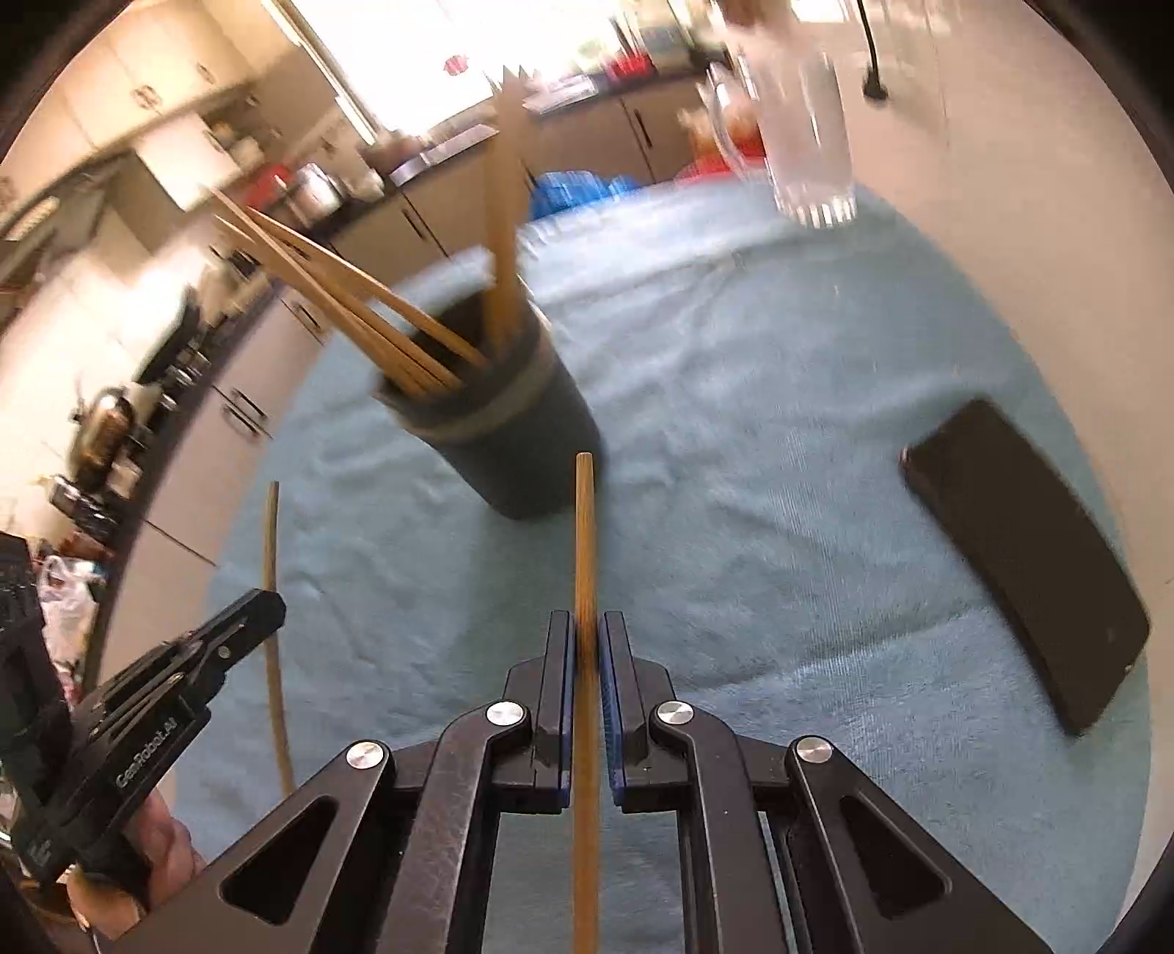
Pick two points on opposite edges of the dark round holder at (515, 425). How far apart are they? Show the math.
Actual size ≈ 7.0 cm
Edge pixels: (450, 465), (555, 349)
Apparent size = √((555 - 450)² + (465 - 349)²) = 156 px
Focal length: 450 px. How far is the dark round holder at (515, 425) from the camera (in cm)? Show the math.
Distance = focal length × actual size / apparent size = 450 × 7.0 / 156 = 20.2 cm
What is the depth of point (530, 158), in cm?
104.3
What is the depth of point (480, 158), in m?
1.039
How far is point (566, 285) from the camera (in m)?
0.361
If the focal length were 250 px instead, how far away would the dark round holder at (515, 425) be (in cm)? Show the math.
Distance = focal length × actual size / apparent size = 250 × 7.0 / 156 = 11.2 cm
